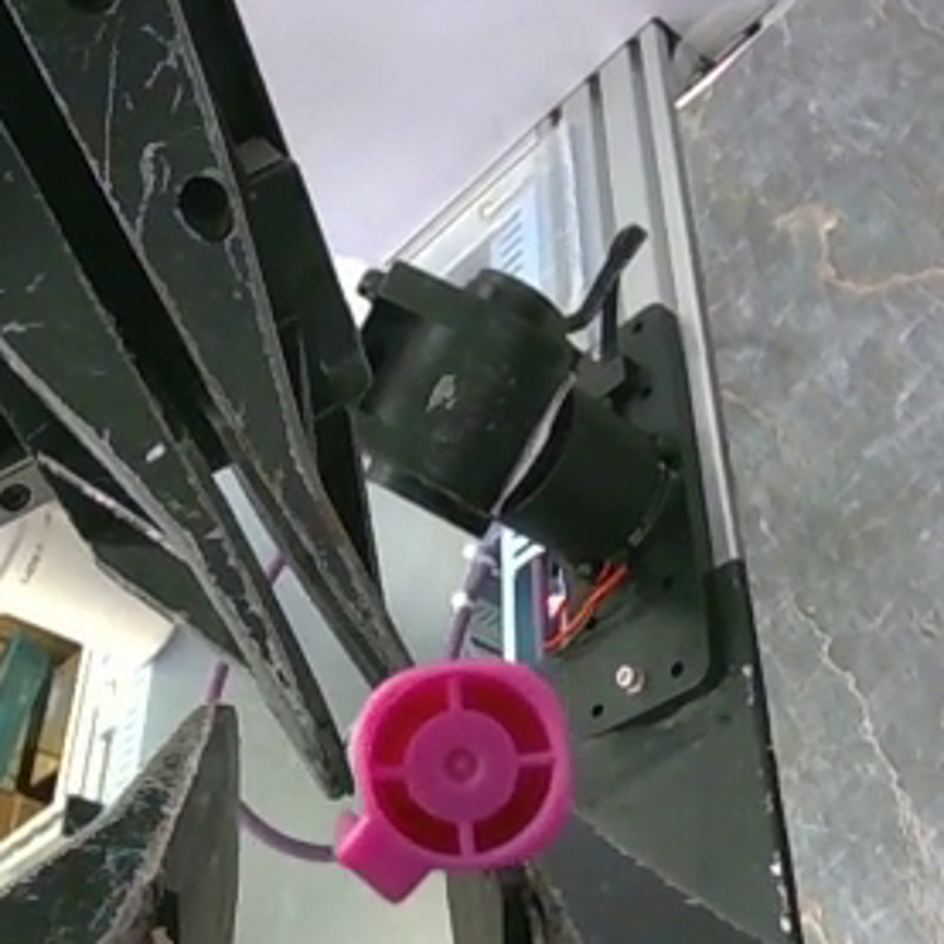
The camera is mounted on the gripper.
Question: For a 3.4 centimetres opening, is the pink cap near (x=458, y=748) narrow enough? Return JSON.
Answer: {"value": true}

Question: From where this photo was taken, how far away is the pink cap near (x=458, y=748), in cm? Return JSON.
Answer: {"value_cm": 9.3}

